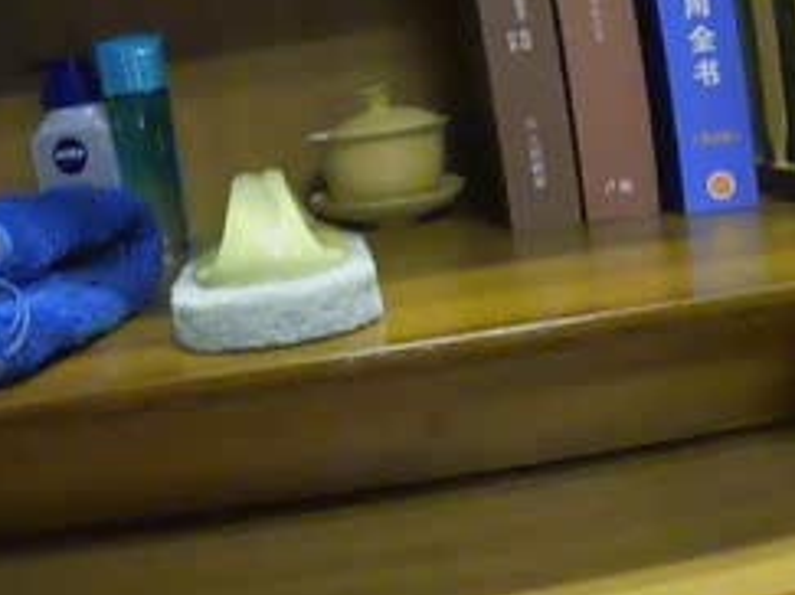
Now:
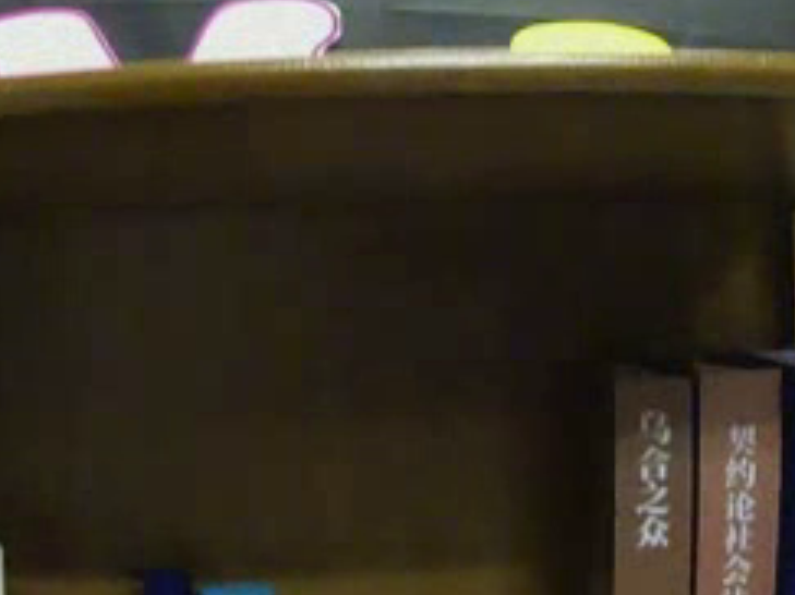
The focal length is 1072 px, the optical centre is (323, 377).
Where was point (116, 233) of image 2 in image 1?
out of view
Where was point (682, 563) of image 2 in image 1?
out of view
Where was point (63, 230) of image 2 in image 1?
out of view
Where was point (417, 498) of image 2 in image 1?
out of view
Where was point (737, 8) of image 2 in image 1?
out of view
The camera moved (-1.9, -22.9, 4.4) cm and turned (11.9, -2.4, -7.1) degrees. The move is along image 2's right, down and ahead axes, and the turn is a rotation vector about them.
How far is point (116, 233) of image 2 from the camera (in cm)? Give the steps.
In image 1: out of view, so can't triangulate
Depth ~ 63.2 cm
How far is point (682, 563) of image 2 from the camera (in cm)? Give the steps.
In image 1: out of view, so can't triangulate
Depth ~ 46.0 cm
